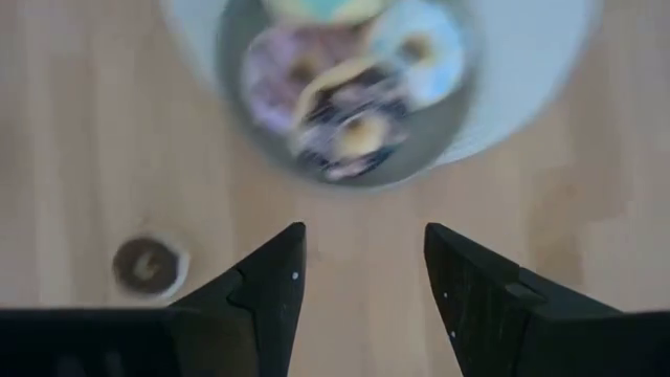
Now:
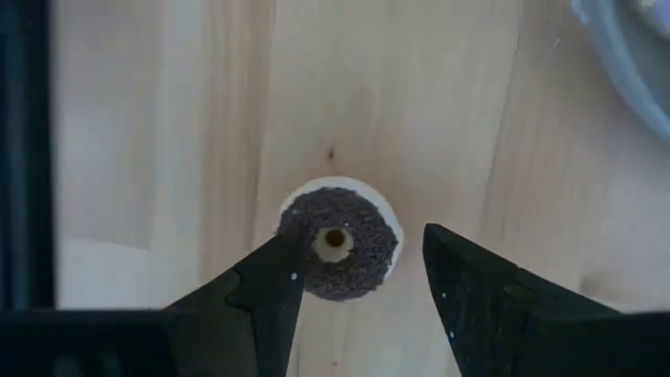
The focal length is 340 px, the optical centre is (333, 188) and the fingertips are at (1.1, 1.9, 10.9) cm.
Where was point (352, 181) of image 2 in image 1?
[159, 232]
